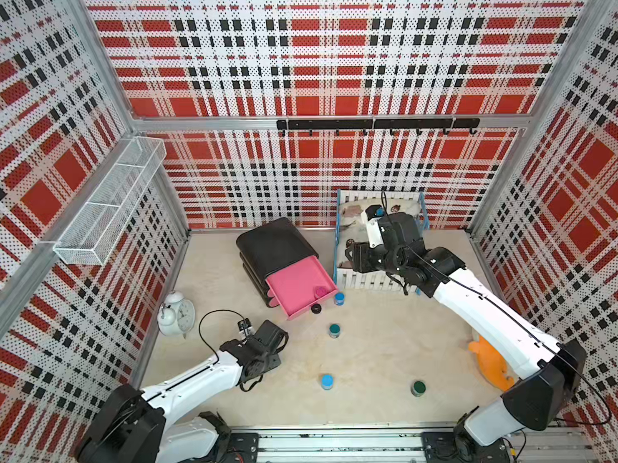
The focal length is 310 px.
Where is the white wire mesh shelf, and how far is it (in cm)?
(89, 240), 69.7 cm
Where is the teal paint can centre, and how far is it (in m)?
(334, 330), 0.941 m
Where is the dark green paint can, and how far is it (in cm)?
(417, 389), 81.4 cm
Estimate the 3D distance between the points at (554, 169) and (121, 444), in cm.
115.0
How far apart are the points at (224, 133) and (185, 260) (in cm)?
48.0
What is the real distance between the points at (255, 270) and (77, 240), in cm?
42.8
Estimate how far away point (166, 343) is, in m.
0.912
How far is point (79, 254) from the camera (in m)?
0.676
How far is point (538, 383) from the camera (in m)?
0.409
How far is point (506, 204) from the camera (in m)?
1.077
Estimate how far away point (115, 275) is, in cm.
86.1
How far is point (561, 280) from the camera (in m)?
0.833
